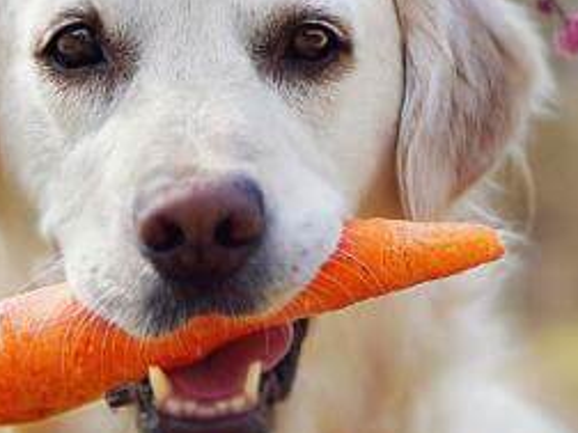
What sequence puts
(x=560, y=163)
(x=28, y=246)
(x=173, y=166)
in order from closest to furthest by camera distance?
(x=173, y=166), (x=28, y=246), (x=560, y=163)

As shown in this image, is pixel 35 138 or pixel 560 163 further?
pixel 560 163

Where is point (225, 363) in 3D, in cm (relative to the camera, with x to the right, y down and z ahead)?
(-8, 19, 209)

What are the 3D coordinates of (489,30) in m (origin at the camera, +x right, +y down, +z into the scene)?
(0.30, -0.28, 2.40)

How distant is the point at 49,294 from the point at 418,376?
2.26ft

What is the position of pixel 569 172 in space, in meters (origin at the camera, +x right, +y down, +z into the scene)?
(1.14, -0.18, 6.51)

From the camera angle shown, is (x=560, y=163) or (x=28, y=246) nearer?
(x=28, y=246)

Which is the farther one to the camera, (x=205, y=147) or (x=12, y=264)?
(x=12, y=264)

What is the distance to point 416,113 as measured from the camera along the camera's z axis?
7.41 ft

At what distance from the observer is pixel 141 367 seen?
1.97m

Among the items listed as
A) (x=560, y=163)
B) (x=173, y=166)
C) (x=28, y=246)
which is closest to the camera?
(x=173, y=166)

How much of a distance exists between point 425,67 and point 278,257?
53 centimetres

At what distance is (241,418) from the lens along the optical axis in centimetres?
210

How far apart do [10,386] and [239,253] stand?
0.33 m

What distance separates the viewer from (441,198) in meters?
2.32

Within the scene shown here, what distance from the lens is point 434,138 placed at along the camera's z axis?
7.48 ft

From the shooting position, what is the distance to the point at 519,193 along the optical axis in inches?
112

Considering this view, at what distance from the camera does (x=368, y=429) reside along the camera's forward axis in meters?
2.46

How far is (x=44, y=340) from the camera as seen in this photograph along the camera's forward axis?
6.39 feet

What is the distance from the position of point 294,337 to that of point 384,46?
0.42 m

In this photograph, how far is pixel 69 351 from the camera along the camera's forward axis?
1952 mm

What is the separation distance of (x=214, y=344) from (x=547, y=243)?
185 inches

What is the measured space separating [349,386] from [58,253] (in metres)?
0.52
